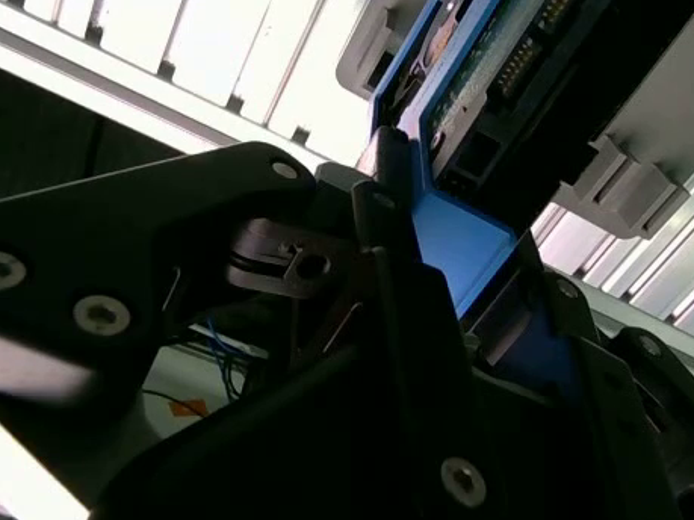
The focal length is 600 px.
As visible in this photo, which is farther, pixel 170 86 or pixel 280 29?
pixel 170 86

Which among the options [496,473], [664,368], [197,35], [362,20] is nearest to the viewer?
[496,473]

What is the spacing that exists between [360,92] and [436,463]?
27.6cm

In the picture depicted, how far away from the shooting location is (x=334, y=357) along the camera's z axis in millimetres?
86

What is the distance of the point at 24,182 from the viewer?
1336mm

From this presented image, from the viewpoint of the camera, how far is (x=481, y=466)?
69 mm

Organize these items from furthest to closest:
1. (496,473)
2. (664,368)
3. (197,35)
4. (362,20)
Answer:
1. (197,35)
2. (362,20)
3. (664,368)
4. (496,473)

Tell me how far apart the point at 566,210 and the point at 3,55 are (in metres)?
0.328

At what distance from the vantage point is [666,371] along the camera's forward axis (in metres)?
0.108

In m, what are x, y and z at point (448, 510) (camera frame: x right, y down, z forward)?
(0.011, 0.026, 0.063)

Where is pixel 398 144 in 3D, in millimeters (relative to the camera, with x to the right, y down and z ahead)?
(13, -30, 153)

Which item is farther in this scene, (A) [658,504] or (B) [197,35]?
(B) [197,35]

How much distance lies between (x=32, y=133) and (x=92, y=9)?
1.089 metres

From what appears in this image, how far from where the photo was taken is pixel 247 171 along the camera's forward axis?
10.8 cm

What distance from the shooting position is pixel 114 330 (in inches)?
2.80

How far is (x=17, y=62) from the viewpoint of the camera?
13.06 inches

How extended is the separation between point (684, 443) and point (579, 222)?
0.280 metres

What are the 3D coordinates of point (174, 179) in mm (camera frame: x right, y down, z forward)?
(-28, -13, 99)

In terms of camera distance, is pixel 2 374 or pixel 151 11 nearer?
pixel 2 374

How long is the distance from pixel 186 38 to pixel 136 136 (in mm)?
1000

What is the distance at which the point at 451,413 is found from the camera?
0.074 m

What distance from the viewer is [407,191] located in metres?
0.133

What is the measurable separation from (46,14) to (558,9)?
29.8 cm
